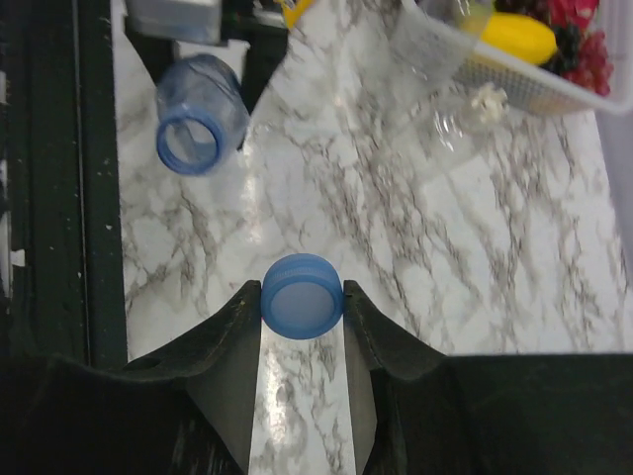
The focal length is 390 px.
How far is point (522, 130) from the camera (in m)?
0.576
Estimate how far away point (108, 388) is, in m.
0.042
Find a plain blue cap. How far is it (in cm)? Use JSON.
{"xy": [302, 291], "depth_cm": 13.7}
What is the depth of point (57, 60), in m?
0.407
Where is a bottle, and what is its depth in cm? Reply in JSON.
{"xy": [203, 114], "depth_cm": 17.7}
